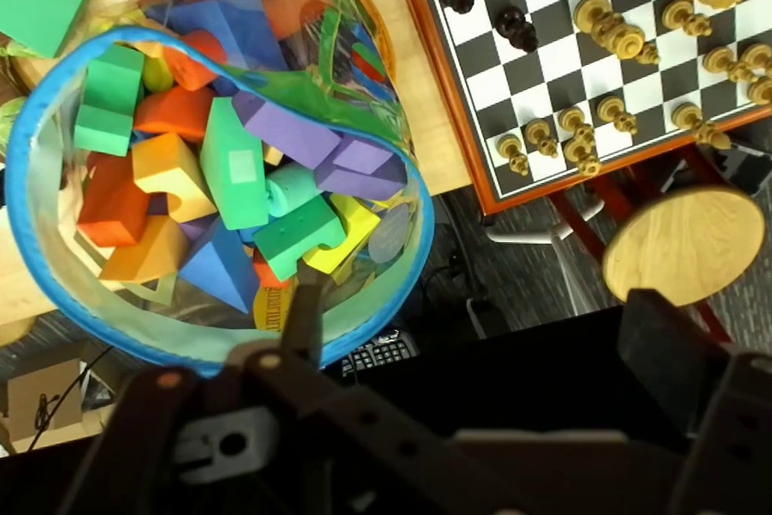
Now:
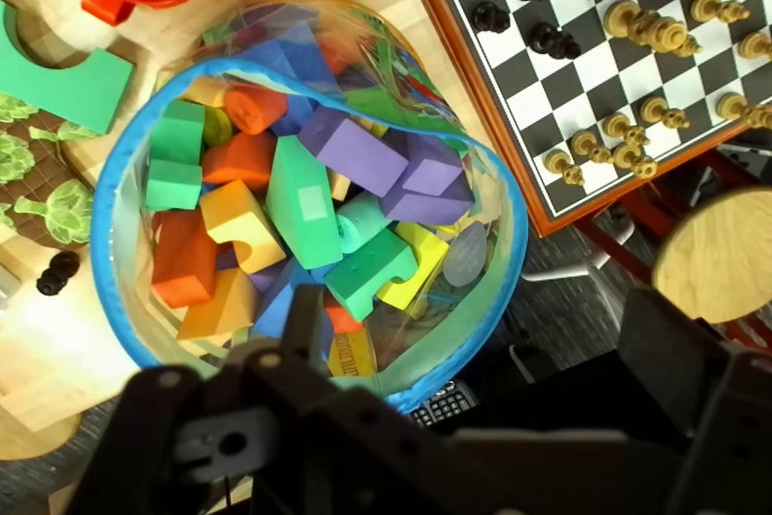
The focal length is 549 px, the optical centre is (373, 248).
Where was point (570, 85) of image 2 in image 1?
[531, 73]
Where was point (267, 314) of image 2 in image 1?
[193, 264]
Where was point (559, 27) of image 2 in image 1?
[528, 13]
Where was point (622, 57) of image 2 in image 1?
[587, 52]
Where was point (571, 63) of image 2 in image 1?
[533, 52]
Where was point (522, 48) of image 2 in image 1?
[488, 29]
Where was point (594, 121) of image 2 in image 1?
[550, 112]
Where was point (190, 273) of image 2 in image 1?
[116, 218]
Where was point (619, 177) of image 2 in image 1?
[567, 169]
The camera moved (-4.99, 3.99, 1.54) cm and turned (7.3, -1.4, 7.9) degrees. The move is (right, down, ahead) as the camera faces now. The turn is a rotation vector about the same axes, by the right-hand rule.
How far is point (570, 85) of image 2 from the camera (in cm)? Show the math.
Same point in image 1: (531, 73)
Lens distortion: small
Without the rotation = (531, 73) rotated by (-7.3, 1.4, -7.9) degrees = (520, 126)
Parallax in x = 520 - 570 = -50 px
Pixels from centre = 520 - 373 = 147 px
Depth = (focal length · move right - pixels from centre · move ahead) / parallax = (549 · (-4.99) - 147 · 1.54) / (-50) = (-2739.51 - 226.38) / (-50) = -2965.89 / (-50) = 59.3 cm
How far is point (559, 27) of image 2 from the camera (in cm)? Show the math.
Same point in image 1: (528, 13)
Lens distortion: small
Without the rotation = (528, 13) rotated by (-7.3, 1.4, -7.9) degrees = (507, 72)
Parallax in x = 507 - 559 = -52 px
Pixels from centre = 507 - 373 = 134 px
Depth = (focal length · move right - pixels from centre · move ahead) / parallax = (549 · (-4.99) - 134 · 1.54) / (-52) = (-2739.51 - 206.36) / (-52) = -2945.87 / (-52) = 56.7 cm
